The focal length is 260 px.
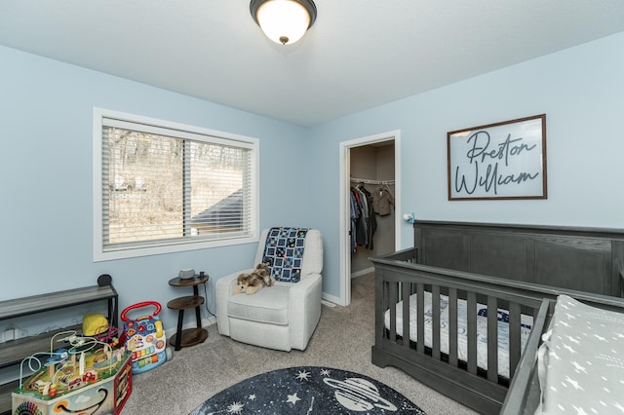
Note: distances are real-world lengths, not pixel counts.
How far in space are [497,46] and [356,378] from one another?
8.23 ft

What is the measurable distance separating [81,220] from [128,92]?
1.14m

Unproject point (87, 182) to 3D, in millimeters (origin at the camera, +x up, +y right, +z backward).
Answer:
(196, -1775, -2061)

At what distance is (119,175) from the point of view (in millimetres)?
2271

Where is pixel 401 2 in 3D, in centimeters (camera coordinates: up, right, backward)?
(110, 48, -139)

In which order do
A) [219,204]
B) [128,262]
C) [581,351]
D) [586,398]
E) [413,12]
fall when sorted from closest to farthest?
[586,398]
[581,351]
[413,12]
[128,262]
[219,204]

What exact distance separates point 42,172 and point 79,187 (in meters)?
0.22

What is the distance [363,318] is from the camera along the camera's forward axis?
2.86 m

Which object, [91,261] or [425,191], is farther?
[425,191]

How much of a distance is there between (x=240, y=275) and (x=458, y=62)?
2565mm

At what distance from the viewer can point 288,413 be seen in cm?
154

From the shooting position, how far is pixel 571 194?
182cm

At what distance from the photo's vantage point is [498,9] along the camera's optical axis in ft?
4.75

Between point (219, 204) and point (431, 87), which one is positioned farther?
point (219, 204)

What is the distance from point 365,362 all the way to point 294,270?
3.58 feet

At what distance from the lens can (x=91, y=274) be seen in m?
2.08

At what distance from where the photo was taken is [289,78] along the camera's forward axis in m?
2.21

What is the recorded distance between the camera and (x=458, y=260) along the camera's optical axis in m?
2.30

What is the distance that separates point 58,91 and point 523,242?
3.69 metres

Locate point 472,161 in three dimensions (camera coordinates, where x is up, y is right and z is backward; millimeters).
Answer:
(398, 1378, -2240)

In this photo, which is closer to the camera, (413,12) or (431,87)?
(413,12)

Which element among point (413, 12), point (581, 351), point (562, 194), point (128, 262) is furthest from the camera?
point (128, 262)

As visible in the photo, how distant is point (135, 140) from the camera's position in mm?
2352
